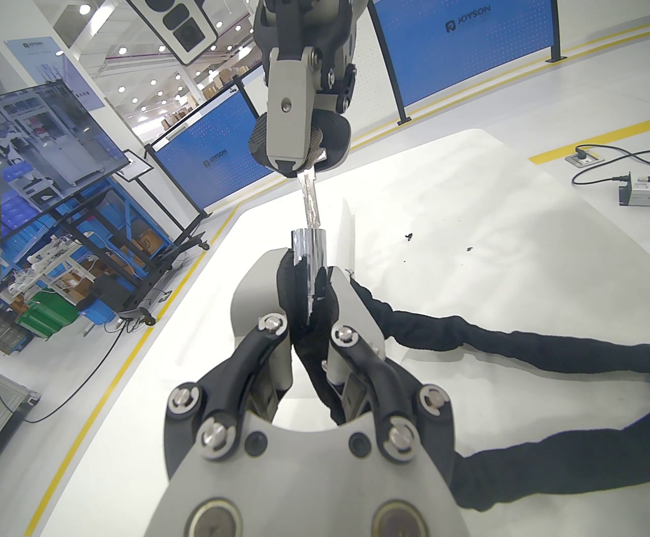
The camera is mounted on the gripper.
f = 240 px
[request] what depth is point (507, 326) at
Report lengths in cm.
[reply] 18.6 centimeters.
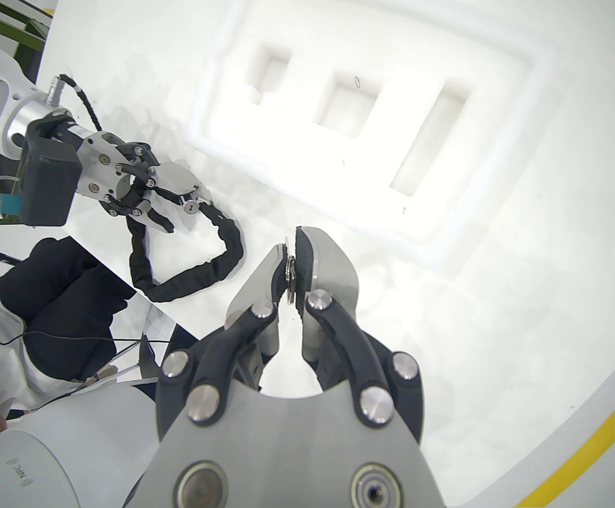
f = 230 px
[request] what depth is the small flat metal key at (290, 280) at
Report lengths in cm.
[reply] 11.5 centimeters.
